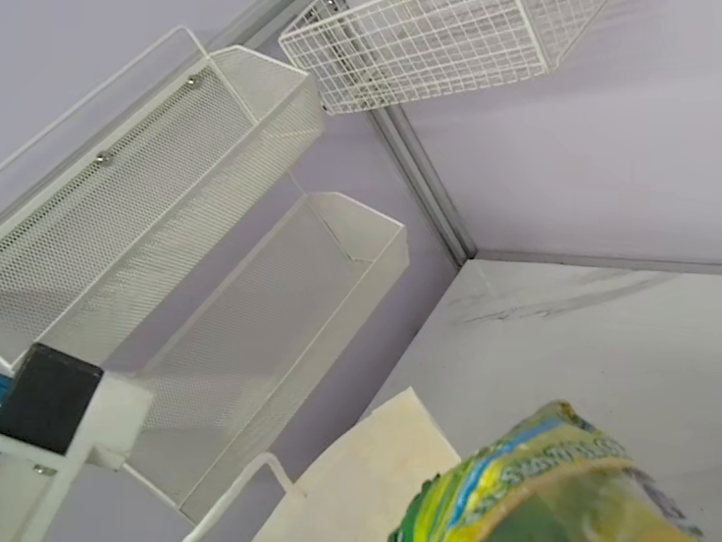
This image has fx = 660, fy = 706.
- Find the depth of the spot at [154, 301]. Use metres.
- 0.558 metres
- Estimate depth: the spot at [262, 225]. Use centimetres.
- 74.7 centimetres
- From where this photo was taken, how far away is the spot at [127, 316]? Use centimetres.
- 54.2 centimetres
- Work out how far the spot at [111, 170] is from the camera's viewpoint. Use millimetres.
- 643 millimetres
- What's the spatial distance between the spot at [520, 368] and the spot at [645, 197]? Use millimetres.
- 221 millimetres
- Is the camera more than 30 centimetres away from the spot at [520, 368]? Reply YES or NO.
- YES
